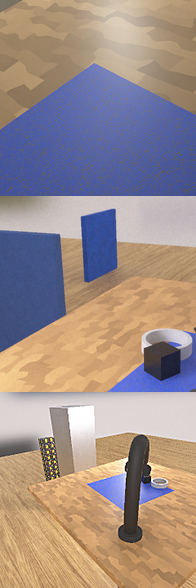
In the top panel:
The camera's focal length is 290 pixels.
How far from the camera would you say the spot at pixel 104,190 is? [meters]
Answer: The camera is 0.199 m from the spot at pixel 104,190.
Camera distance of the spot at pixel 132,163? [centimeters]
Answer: The spot at pixel 132,163 sits about 21.0 cm away.
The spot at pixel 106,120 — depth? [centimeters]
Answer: The camera is 24.5 cm from the spot at pixel 106,120.
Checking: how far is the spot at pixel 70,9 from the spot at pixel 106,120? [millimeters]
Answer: I get 236 mm.
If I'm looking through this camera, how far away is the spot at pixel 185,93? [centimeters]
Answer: Around 24.9 cm.
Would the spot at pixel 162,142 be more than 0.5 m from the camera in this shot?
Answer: no
